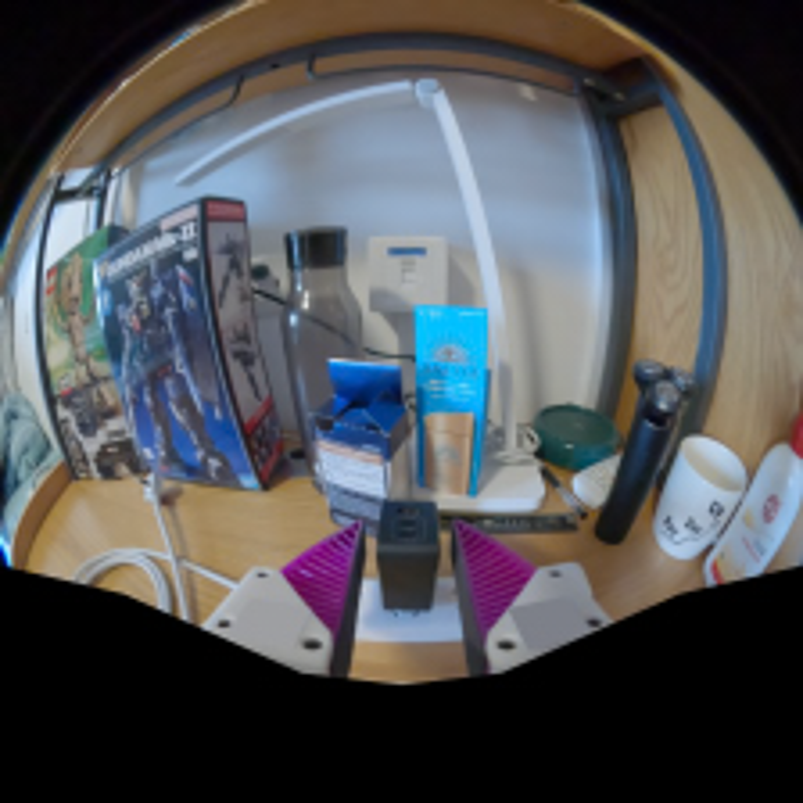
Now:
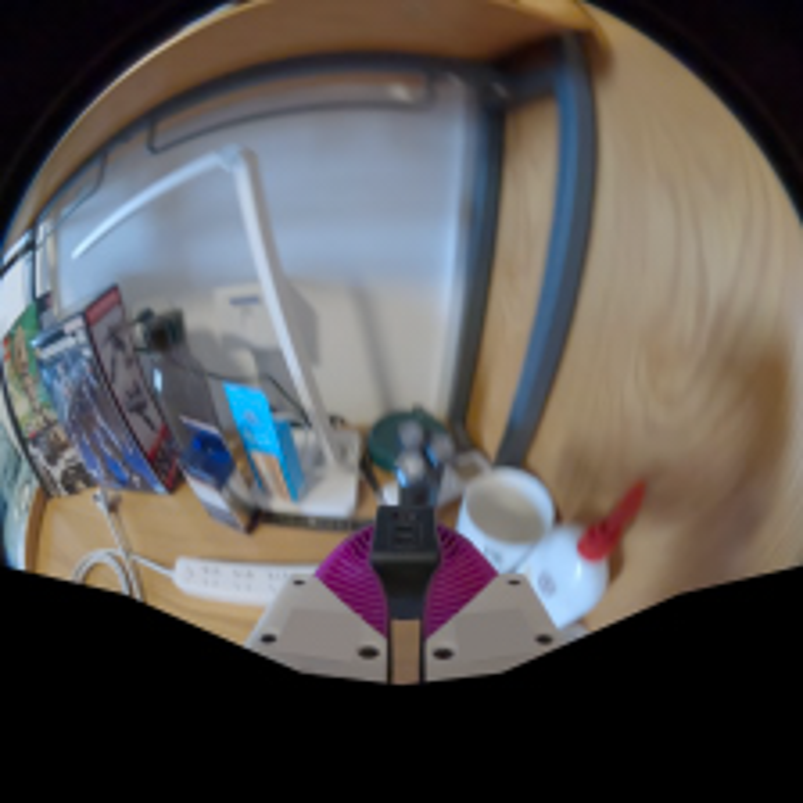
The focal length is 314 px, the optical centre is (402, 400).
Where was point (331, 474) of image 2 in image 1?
[508, 464]
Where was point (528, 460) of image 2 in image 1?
[706, 428]
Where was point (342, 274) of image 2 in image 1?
[502, 248]
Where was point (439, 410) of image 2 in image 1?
[585, 413]
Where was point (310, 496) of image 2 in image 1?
[486, 489]
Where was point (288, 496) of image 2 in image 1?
[465, 486]
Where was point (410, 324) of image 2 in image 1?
[565, 310]
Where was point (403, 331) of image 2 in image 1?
[558, 318]
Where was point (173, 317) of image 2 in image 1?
[337, 230]
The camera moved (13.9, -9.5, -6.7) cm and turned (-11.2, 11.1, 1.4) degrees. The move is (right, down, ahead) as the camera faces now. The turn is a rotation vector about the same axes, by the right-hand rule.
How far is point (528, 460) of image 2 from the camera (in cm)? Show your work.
Same point in image 1: (706, 428)
Lens distortion: too large to triangulate
Estimated depth ≈ 33.9 cm
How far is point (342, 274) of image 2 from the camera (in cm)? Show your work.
Same point in image 1: (502, 248)
Lens distortion: too large to triangulate
Estimated depth ≈ 39.9 cm
